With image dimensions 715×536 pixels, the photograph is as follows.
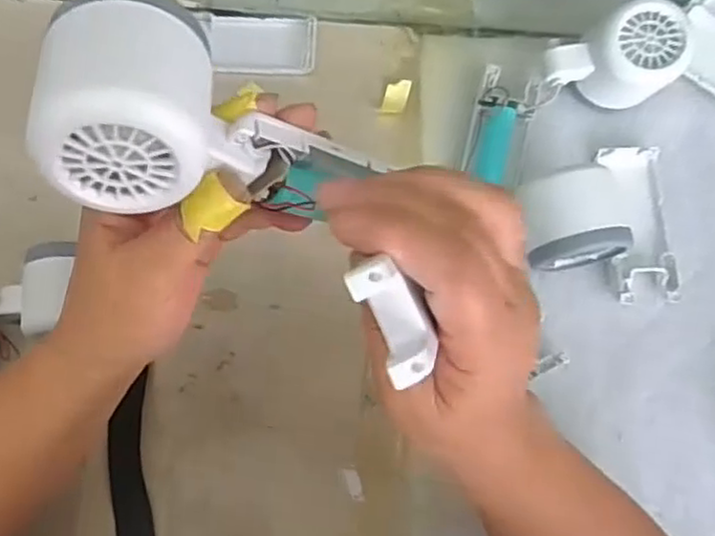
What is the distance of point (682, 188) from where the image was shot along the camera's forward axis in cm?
51.2

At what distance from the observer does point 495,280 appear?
0.782 feet

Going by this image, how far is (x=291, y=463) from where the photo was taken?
42.4 centimetres

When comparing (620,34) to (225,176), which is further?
(620,34)

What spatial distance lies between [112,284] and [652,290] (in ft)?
1.18

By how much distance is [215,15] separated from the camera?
1.596ft

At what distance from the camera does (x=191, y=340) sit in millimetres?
436

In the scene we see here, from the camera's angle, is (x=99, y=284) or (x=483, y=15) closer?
(x=99, y=284)

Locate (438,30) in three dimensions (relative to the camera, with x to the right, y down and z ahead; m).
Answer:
(0.052, -0.168, 0.517)

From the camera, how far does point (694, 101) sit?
0.52 metres

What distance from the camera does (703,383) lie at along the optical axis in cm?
47.7

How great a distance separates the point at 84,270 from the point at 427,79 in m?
0.32

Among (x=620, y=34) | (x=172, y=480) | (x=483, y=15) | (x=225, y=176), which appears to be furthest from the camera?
(x=483, y=15)

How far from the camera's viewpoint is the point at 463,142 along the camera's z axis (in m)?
0.49

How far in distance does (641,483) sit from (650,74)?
9.99 inches

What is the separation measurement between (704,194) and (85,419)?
43.0cm

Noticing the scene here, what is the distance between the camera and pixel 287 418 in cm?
43.0

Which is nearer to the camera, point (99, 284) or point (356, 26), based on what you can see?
point (99, 284)

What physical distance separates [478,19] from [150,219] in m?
0.36

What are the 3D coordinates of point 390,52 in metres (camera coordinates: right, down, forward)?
(0.018, -0.152, 0.508)

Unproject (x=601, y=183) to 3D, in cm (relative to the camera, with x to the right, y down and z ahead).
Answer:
(14.3, -5.0, 46.0)

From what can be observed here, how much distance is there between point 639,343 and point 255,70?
0.31m

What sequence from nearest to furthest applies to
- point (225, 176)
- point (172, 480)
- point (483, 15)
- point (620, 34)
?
point (225, 176) < point (172, 480) < point (620, 34) < point (483, 15)
